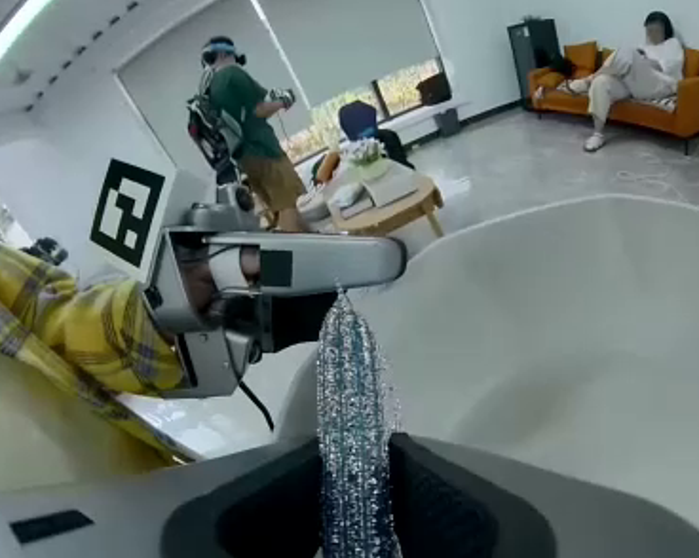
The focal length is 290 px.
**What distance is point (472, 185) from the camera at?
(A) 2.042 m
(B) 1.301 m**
(A)

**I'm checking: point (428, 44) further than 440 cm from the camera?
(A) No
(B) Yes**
(A)

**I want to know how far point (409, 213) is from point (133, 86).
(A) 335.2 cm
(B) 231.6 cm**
(A)

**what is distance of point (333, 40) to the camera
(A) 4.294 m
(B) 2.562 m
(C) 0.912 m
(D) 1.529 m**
(B)

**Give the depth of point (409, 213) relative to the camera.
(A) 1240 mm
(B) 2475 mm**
(A)

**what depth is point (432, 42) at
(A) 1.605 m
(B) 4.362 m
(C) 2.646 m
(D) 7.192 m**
(C)

